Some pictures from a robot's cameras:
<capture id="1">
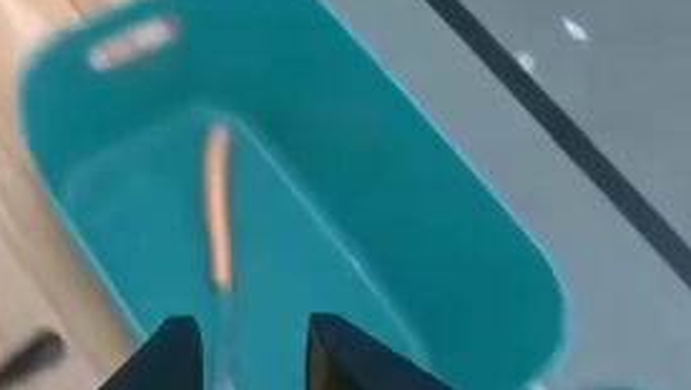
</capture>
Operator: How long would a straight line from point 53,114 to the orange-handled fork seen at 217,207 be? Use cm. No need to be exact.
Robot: 12 cm.
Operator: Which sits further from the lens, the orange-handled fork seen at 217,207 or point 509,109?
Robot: Point 509,109.
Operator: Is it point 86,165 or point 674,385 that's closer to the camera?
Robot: Point 86,165.
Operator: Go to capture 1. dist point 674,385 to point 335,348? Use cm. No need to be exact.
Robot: 164 cm.
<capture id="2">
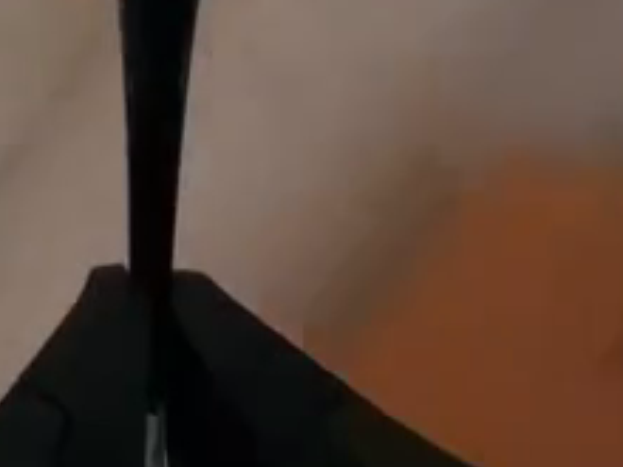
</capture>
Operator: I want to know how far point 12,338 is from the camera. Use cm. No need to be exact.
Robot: 31 cm.
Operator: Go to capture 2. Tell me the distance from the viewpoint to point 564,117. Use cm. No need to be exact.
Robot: 35 cm.
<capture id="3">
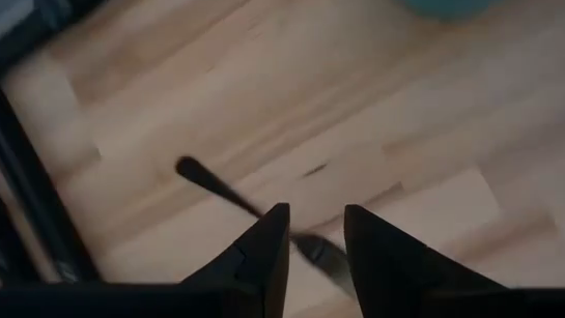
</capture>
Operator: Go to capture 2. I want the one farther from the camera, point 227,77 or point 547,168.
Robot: Point 547,168.
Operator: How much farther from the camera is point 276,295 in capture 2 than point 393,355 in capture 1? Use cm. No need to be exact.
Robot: 24 cm.
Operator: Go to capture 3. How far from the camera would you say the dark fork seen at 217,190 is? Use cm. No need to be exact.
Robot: 27 cm.
